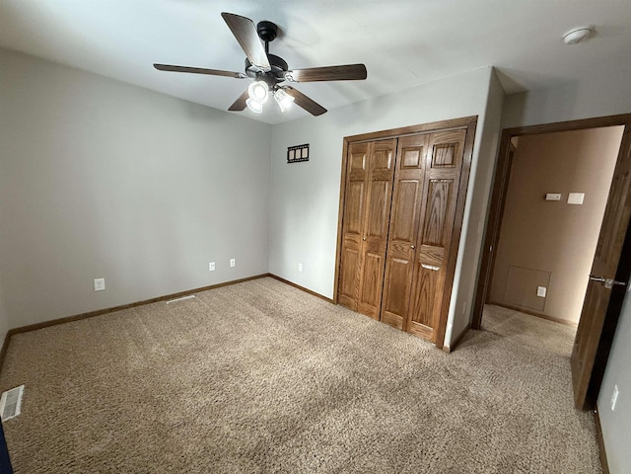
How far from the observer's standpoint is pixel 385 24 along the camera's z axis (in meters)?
1.58

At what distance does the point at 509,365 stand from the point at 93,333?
12.3 ft

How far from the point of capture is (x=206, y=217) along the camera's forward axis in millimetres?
3404

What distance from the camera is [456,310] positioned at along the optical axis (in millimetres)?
2336

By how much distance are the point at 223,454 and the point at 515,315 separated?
3543mm

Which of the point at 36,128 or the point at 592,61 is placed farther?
the point at 36,128

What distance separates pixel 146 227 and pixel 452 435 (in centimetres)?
337

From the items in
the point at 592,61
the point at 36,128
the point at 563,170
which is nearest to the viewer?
the point at 592,61

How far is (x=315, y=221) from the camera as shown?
3467 mm

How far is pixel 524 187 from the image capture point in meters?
3.21

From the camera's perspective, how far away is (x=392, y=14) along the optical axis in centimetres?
149

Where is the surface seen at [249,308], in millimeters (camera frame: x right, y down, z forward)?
(-795, 866, 3045)

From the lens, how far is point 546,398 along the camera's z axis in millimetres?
1812

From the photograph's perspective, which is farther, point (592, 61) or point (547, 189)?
point (547, 189)

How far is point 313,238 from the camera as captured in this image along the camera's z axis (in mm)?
3521

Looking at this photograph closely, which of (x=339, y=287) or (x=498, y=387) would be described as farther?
(x=339, y=287)

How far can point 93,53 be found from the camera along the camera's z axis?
206 cm

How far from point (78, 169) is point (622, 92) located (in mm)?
4648

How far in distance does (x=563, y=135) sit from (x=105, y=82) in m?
4.98

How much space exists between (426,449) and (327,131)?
3.11 m

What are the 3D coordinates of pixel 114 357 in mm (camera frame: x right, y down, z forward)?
(-1630, 981, 2041)

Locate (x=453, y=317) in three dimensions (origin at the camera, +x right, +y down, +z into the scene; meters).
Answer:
(1.27, 0.74, 2.31)

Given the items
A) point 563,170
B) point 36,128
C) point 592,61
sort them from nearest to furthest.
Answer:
point 592,61
point 36,128
point 563,170
